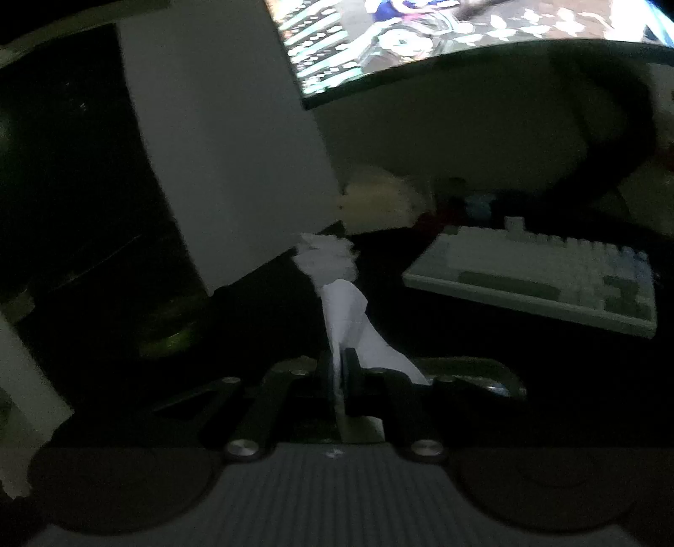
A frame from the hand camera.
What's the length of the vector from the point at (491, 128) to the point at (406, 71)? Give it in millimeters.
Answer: 274
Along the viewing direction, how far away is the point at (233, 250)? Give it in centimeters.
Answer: 121.2
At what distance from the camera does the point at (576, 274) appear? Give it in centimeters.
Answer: 27.4
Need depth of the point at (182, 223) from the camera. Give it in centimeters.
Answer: 111.7
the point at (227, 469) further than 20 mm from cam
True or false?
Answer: True.
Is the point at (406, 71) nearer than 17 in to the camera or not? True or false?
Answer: True.
